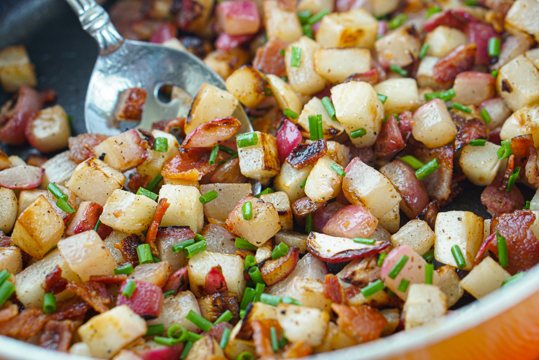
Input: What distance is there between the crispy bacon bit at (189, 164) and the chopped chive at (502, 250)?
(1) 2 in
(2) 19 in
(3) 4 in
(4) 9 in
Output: 3
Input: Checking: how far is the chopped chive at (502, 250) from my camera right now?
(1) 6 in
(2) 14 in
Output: 1
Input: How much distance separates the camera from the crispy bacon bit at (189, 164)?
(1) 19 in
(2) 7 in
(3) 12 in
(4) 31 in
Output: 2
